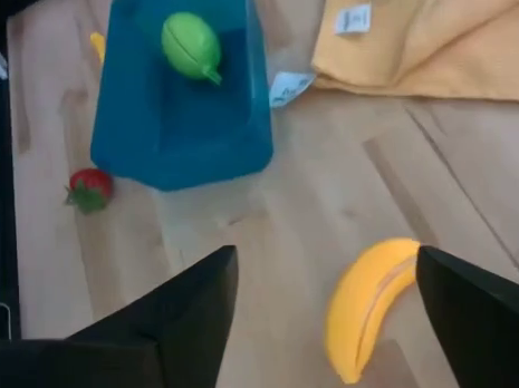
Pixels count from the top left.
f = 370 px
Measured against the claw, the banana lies right.
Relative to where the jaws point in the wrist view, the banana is 8 cm down.
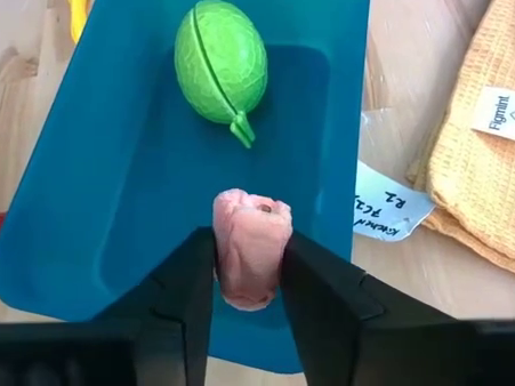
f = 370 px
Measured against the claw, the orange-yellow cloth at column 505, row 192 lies right.
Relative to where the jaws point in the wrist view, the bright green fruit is 5 cm up.
